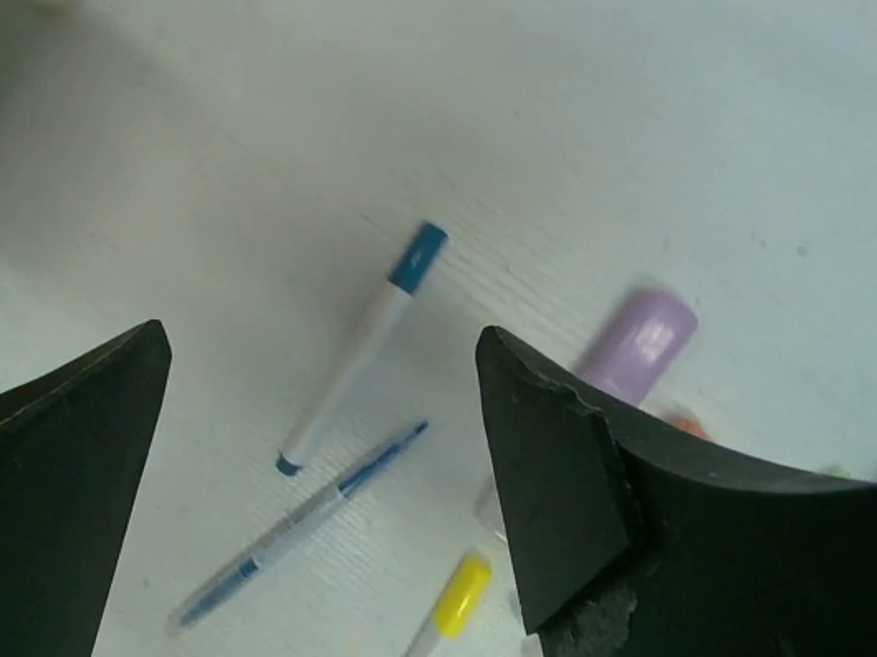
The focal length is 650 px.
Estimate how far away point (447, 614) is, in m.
0.27
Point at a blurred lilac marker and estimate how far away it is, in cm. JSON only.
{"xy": [632, 336], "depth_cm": 25.3}
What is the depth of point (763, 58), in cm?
26.4
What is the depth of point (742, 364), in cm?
26.0
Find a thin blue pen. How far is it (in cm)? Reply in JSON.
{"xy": [297, 523], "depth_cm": 27.9}
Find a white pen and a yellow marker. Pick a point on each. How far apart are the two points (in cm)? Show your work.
White pen: at (366, 350), depth ≈ 27.9 cm
Yellow marker: at (450, 594), depth ≈ 27.0 cm
Gap across the image ≈ 10.8 cm
Depth gap = 27.9 − 27.0 = 0.9 cm
Distance = √(gap across the image² + depth gap²) = √(10.8² + 0.9²) = 10.8 cm
